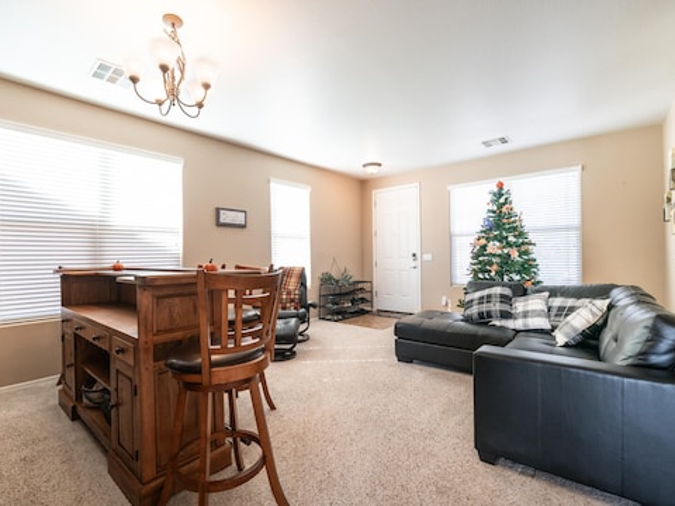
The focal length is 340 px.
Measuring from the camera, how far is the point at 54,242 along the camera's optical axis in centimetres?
307

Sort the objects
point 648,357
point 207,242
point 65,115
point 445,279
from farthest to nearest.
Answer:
point 445,279 > point 207,242 > point 65,115 > point 648,357

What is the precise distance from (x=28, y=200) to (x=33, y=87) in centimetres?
103

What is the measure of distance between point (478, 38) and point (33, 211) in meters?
4.01

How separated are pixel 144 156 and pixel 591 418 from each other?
4.39 meters

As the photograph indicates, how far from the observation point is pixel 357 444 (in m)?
2.06

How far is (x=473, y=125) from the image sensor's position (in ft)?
13.7

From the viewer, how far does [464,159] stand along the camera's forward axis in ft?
18.4

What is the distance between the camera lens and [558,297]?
321cm

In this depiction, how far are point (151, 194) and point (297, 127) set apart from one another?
6.18 ft

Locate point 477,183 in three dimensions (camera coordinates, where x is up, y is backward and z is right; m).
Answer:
(1.14, -5.60, 2.26)

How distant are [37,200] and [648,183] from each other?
6771mm

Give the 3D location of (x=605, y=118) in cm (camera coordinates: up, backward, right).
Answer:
(157, -408, 312)

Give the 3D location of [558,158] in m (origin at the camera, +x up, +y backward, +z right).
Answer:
(1.35, -4.93, 3.13)

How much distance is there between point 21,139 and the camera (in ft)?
9.54

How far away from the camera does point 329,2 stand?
2062 mm

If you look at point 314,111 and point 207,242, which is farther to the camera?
point 207,242

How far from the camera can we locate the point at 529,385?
5.84ft

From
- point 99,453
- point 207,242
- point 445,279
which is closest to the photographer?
point 99,453

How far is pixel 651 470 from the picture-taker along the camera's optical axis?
152cm

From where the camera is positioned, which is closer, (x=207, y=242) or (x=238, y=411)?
(x=238, y=411)

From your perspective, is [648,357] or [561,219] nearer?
[648,357]

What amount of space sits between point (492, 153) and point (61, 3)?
17.4 feet
